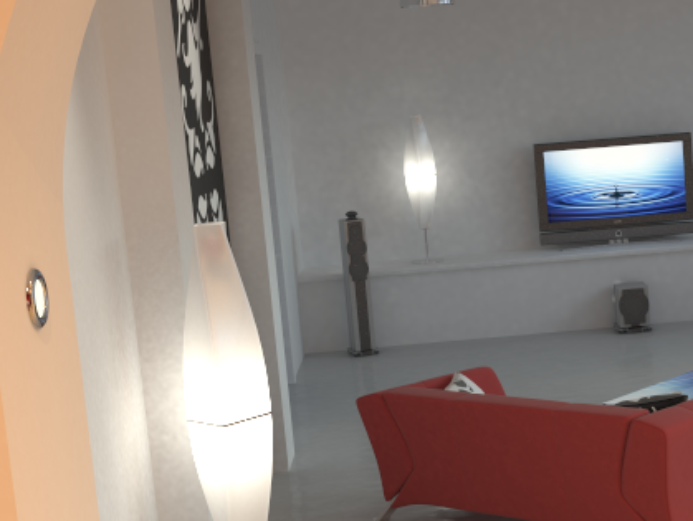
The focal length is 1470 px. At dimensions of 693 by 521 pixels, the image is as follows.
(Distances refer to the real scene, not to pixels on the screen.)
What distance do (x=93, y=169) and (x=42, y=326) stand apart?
2.81m

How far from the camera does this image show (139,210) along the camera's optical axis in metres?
5.73

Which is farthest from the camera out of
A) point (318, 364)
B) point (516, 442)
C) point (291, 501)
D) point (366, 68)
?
point (366, 68)

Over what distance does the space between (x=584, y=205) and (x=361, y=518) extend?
5.51 m

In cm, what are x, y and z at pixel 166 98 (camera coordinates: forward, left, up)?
(574, 68, 62)

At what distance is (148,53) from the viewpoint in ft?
18.5

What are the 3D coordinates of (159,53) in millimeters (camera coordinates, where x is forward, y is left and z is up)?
(5677, 697, 780)

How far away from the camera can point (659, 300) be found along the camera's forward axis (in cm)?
1218

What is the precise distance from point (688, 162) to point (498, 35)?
6.46 feet

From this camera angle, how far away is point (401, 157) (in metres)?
12.7

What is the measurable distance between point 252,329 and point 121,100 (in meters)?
1.01

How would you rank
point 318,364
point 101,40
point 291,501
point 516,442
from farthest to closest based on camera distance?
point 318,364 → point 291,501 → point 516,442 → point 101,40

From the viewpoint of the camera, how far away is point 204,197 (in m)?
7.75

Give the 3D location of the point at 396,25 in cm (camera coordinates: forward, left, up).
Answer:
(1260, -43, 201)

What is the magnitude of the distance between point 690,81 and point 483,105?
5.95ft

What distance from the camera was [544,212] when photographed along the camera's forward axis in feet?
41.0

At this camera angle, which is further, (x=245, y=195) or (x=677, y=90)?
(x=677, y=90)

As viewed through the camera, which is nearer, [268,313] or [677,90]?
[268,313]

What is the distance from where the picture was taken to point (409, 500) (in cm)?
730

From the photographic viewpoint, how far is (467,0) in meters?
12.5

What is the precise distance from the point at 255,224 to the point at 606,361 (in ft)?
11.6

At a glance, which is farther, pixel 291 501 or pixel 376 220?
pixel 376 220

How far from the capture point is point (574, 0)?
12.5 metres
